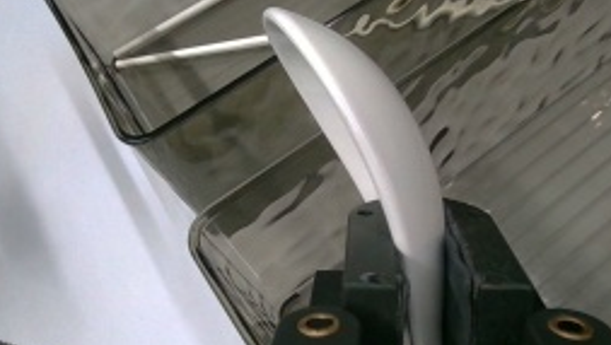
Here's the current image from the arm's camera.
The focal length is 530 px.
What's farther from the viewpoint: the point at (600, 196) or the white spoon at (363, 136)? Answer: The point at (600, 196).
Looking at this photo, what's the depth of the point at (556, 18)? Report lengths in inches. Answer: About 7.7 in.
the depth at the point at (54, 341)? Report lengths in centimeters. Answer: About 23.8 cm.
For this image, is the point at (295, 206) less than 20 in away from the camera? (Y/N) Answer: Y.
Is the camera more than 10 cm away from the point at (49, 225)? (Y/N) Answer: Y.
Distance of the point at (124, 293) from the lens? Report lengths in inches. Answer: About 9.5 in.
